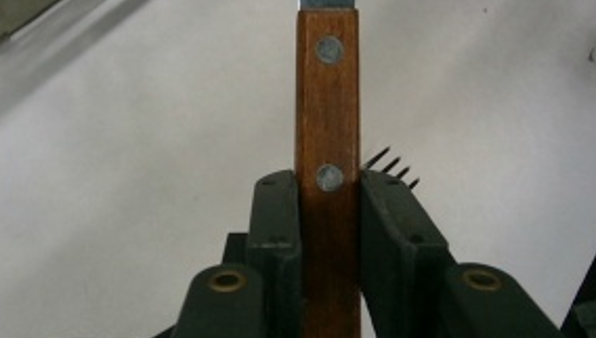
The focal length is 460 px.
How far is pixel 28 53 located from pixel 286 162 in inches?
4.49

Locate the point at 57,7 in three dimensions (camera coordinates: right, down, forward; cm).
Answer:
(-10.3, -6.9, 19.2)

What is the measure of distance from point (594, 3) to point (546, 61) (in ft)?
0.20

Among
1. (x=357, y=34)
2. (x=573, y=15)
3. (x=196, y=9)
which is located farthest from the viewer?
(x=573, y=15)

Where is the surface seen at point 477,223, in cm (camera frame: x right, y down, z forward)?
(7.6, 2.3, 19.3)

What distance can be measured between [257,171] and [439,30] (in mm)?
120

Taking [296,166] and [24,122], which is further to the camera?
[24,122]

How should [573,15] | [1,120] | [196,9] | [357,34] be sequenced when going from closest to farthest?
[357,34] < [1,120] < [196,9] < [573,15]

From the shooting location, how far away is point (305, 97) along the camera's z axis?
3.60 inches

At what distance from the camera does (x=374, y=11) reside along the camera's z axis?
0.23 metres

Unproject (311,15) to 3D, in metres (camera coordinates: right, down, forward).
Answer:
(0.003, -0.030, 0.091)

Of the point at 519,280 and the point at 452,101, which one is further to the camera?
the point at 452,101

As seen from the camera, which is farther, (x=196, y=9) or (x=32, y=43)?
(x=196, y=9)

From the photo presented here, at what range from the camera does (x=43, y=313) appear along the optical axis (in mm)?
150

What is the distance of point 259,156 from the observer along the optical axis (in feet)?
0.61

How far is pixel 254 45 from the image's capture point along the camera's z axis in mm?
204

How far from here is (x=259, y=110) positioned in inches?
7.60

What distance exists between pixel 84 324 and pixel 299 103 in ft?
0.38

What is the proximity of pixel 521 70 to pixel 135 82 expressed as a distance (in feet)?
0.60

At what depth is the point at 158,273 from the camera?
162 millimetres

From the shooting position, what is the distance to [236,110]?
0.19 meters

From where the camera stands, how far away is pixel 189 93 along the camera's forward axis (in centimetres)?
19.0

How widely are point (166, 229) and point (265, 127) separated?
0.06 meters
